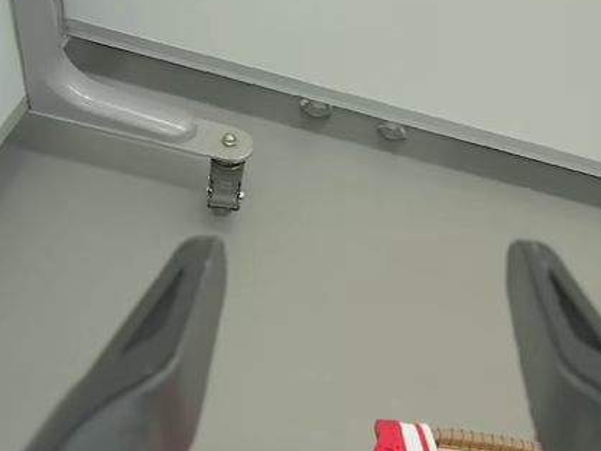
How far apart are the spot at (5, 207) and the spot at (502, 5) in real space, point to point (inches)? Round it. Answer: 20 in
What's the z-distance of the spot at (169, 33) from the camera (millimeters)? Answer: 739 mm
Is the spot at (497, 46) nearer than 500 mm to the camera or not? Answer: nope
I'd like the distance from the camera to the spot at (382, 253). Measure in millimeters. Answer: 719 mm
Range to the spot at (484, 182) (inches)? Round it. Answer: 32 in
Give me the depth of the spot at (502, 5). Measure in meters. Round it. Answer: 0.65 m
